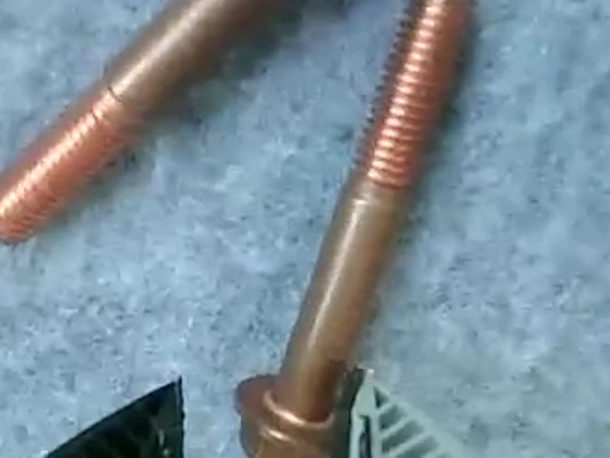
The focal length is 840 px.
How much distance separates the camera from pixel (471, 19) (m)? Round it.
0.11 m.

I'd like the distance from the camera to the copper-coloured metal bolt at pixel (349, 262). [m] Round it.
0.12 m.

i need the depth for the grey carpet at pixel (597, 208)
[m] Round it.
0.13 m.

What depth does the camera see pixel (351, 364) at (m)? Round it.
0.14 m.

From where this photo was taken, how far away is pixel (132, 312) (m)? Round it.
0.13 m.

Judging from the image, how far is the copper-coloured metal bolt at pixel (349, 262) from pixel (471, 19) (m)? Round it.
0.04 m.

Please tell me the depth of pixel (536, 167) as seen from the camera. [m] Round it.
0.13 m.

